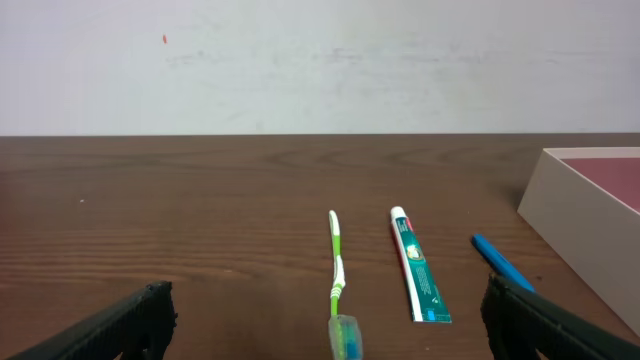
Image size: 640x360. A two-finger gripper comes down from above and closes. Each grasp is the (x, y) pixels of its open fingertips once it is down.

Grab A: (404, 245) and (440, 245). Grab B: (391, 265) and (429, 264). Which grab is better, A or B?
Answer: B

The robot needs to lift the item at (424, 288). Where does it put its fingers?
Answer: [[388, 262], [428, 259]]

